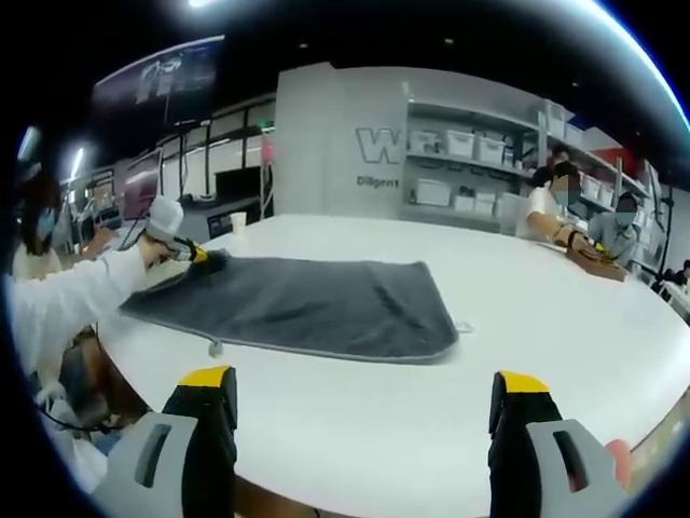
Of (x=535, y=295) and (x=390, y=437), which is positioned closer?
(x=390, y=437)

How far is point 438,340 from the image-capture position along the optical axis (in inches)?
11.98

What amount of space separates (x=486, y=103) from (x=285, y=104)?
2.623m

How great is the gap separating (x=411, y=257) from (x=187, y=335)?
1.974 ft

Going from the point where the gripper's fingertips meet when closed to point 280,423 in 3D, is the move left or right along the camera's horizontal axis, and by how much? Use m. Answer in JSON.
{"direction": "left", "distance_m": 0.091}

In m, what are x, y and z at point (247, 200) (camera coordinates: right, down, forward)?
(-1.366, -0.854, 2.491)

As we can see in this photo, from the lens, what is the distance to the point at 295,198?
2808 mm

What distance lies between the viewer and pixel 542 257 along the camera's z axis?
0.777m

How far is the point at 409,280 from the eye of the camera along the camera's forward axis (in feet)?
1.606

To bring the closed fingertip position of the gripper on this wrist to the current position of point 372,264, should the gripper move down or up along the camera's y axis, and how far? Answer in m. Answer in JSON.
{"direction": "up", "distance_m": 0.066}

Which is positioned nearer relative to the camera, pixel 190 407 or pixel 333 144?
pixel 190 407

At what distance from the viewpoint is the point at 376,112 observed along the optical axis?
2.358 meters

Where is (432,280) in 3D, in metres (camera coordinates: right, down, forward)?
(0.166, 0.024, 0.489)

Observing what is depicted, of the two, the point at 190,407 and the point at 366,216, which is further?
the point at 366,216

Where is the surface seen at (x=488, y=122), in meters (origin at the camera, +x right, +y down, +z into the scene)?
(1.481, -1.663, 1.867)

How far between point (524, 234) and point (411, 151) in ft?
4.344

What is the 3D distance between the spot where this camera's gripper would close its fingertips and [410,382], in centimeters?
15.7

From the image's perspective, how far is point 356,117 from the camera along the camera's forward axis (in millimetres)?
2411

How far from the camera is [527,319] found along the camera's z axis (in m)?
0.361

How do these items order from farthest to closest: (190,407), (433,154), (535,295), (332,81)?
1. (332,81)
2. (433,154)
3. (535,295)
4. (190,407)

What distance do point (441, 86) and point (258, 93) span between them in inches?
108.38

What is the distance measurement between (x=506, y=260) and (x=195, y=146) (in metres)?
5.249

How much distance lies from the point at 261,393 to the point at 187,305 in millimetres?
275

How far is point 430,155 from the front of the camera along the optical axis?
190.6 centimetres

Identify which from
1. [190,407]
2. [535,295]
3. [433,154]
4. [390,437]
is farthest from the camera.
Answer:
[433,154]

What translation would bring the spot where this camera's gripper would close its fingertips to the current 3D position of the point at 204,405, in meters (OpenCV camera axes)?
(-0.074, 0.000, -0.063)

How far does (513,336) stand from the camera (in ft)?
1.047
